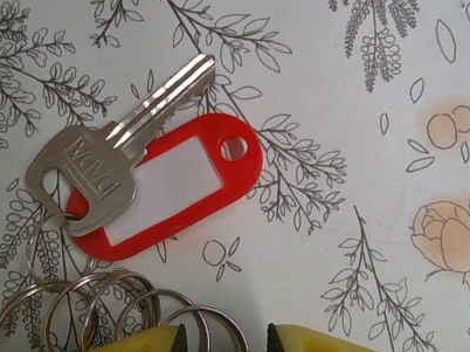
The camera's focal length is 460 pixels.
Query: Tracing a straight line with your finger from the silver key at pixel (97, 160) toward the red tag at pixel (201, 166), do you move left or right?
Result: Right
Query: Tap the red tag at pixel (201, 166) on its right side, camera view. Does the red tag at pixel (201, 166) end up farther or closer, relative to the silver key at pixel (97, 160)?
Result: Closer
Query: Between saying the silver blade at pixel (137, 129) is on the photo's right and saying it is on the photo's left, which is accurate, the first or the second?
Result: The second
